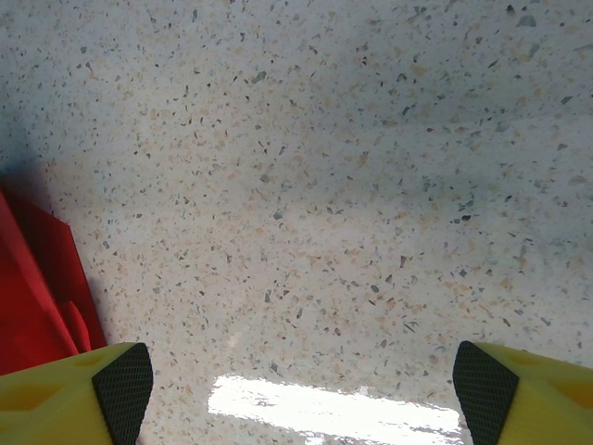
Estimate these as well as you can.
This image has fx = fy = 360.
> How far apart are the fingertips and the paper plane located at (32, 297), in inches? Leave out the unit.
6.6
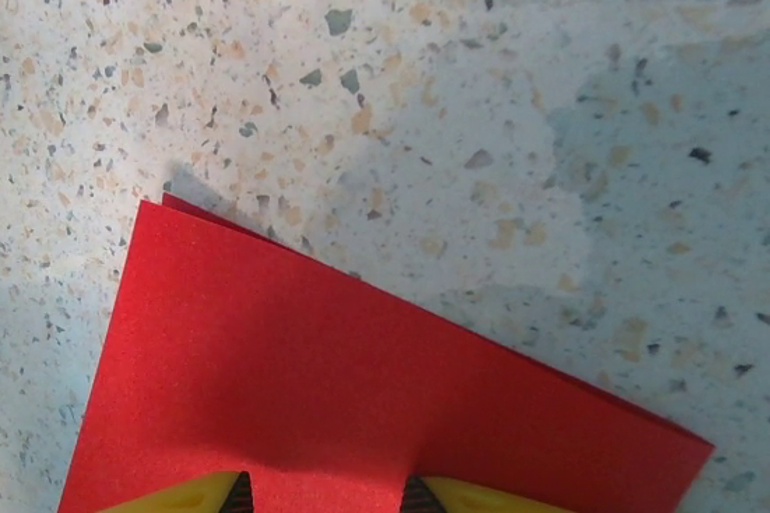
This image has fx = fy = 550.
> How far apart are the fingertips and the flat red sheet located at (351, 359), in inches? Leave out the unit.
0.9
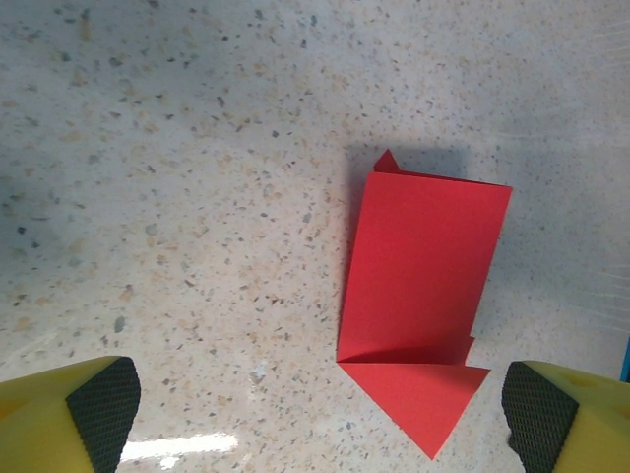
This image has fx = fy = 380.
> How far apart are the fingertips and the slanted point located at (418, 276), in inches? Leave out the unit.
4.6
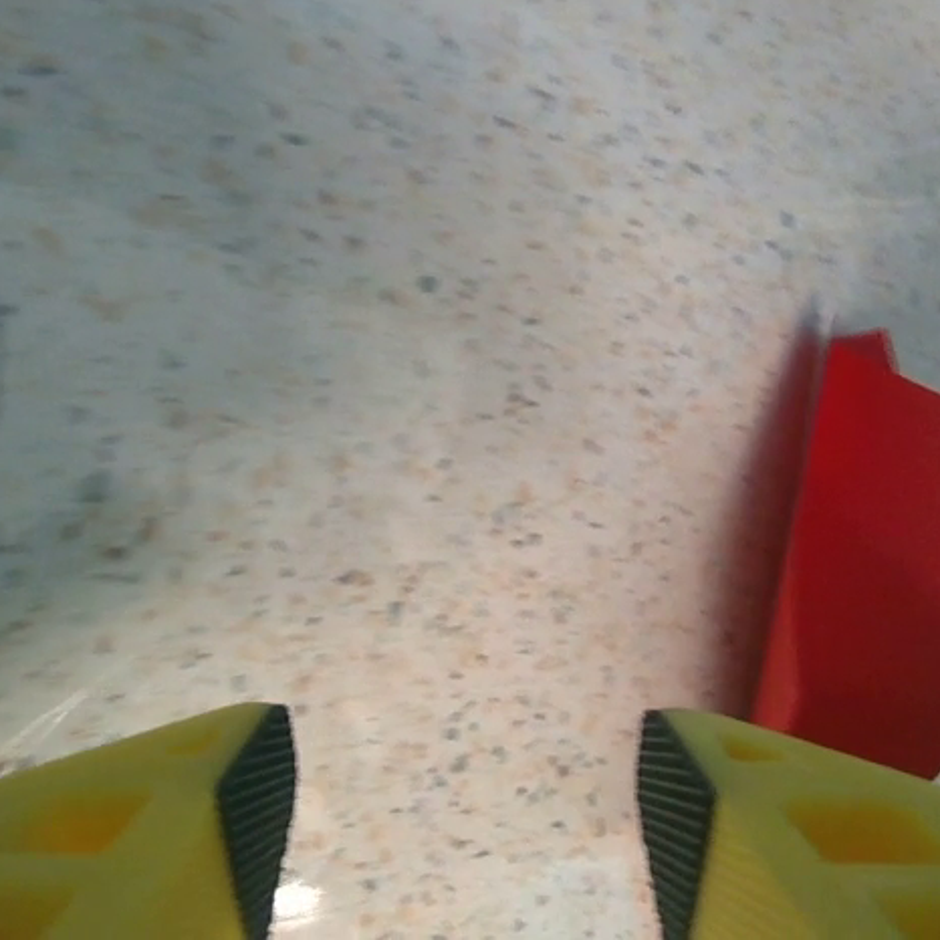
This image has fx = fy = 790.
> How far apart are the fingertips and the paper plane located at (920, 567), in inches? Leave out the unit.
5.6
